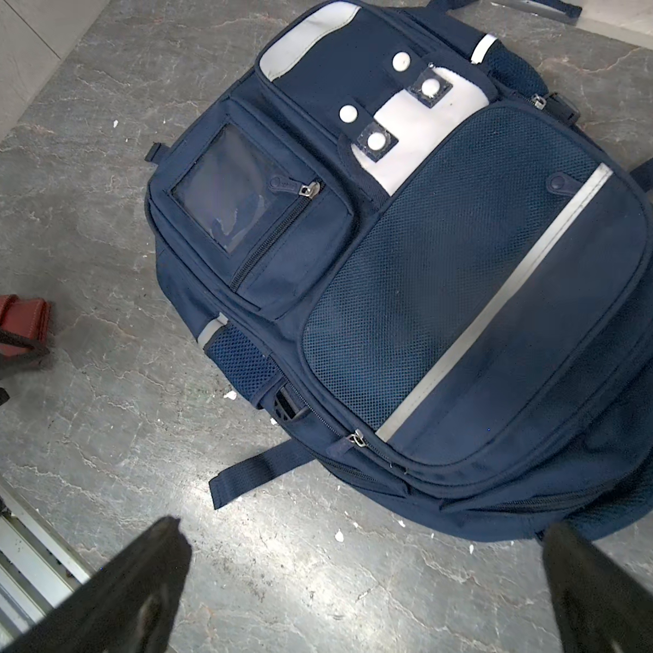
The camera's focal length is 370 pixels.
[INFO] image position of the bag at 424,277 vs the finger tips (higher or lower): Higher.
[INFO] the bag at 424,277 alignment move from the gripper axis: Right 1.6 inches; up 0.2 inches.
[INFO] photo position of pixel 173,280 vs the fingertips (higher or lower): Higher.
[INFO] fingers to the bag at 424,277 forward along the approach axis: 6.6 inches.
